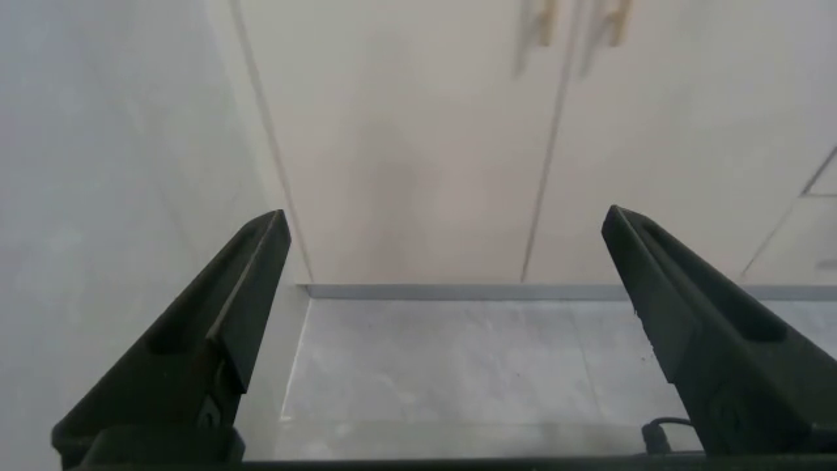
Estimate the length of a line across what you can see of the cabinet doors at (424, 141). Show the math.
Real size ~ 39.3 cm
Edges: (277, 141), (549, 141)
Apparent size = 549 - 277 = 272 px
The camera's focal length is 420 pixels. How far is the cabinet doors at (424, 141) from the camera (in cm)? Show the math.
Depth = focal length * real size / apparent size = 420 * 39.3 / 272 = 60.7 cm
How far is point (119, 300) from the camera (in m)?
0.411
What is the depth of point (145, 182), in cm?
45.1
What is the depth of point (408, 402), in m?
0.776
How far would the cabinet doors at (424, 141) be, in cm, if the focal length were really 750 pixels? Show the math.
Depth = focal length * real size / apparent size = 750 * 39.3 / 272 = 108.4 cm
